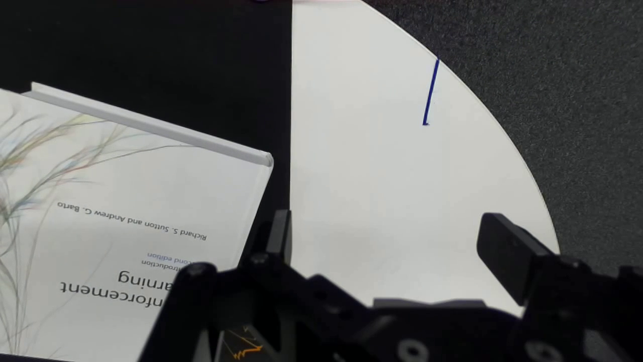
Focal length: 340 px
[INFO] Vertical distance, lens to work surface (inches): 11.4
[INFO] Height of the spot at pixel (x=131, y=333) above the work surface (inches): 1.6
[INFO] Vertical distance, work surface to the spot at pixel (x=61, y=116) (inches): 1.5
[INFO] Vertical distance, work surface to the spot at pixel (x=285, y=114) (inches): 0.0
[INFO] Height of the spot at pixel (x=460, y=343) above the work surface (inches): 9.4
